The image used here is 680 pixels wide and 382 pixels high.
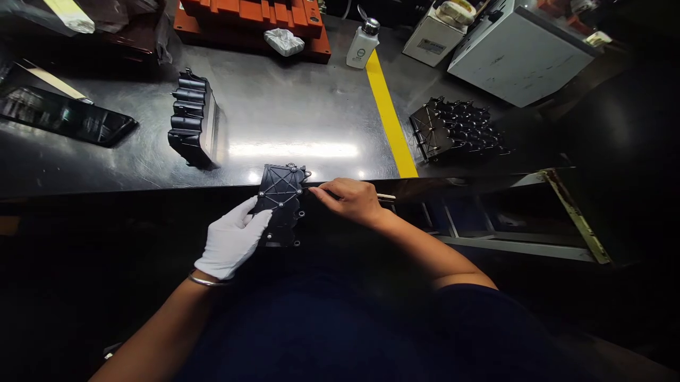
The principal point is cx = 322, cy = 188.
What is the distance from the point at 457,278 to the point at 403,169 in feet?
0.902

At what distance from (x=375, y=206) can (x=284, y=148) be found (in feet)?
0.744

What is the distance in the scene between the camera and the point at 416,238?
0.264 m

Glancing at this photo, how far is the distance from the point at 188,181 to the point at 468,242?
0.950 metres

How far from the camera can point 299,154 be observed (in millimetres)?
339

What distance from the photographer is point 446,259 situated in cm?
26.1

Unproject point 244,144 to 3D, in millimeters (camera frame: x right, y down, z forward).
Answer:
(-149, -111, 320)

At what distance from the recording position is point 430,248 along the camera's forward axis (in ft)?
0.860

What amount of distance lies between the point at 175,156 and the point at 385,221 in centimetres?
37.7

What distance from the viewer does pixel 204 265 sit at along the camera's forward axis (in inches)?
7.83

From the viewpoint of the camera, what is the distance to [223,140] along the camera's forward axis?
347 mm

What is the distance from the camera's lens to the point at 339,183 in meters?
0.247

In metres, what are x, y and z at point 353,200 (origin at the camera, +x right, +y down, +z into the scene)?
(0.045, 0.023, 0.234)

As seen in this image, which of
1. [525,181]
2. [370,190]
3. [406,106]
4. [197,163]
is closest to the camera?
[370,190]

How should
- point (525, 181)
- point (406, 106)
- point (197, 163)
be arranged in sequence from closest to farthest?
point (197, 163)
point (406, 106)
point (525, 181)

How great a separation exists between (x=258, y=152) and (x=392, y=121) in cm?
34.6

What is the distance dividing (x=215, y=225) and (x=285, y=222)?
0.092m

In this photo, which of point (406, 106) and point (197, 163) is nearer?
point (197, 163)

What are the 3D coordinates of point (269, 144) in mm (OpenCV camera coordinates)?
(-104, -115, 331)

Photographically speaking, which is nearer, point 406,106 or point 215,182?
point 215,182

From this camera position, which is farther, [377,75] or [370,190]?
[377,75]

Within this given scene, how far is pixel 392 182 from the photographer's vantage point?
2.631 feet

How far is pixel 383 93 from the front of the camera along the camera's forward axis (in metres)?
0.453
